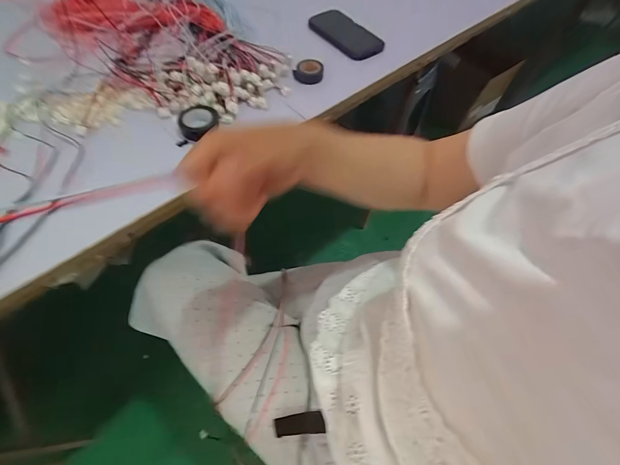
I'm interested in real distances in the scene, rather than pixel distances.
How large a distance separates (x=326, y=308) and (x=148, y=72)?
0.485 meters

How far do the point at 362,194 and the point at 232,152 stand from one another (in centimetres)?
18.6

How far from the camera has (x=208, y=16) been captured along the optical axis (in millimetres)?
660

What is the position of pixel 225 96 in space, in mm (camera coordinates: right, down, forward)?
(-138, -222, 500)

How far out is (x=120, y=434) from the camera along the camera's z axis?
0.912 meters

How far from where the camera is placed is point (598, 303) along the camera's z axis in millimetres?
155

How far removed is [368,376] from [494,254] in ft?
0.679

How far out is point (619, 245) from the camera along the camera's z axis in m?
0.150

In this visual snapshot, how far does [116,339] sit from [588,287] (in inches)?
46.92

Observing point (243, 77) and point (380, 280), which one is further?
point (243, 77)

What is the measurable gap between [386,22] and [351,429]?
1290 mm

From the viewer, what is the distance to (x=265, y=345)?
442 millimetres

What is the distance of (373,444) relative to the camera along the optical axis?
1.078ft

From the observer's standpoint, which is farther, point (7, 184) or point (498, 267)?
point (7, 184)

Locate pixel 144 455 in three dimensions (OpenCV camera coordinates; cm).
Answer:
(-48.2, 65.0, 89.6)

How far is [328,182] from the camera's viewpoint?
1.075ft

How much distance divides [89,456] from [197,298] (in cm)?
80.9

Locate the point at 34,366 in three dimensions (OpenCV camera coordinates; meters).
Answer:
(-0.813, 0.395, 0.905)

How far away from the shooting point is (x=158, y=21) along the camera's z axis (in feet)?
2.140

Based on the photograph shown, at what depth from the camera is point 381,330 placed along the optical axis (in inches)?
14.17

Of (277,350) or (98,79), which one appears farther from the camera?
(98,79)

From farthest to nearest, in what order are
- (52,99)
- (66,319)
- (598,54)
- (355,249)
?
(598,54), (355,249), (66,319), (52,99)

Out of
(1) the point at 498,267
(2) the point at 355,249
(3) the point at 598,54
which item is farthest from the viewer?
(3) the point at 598,54
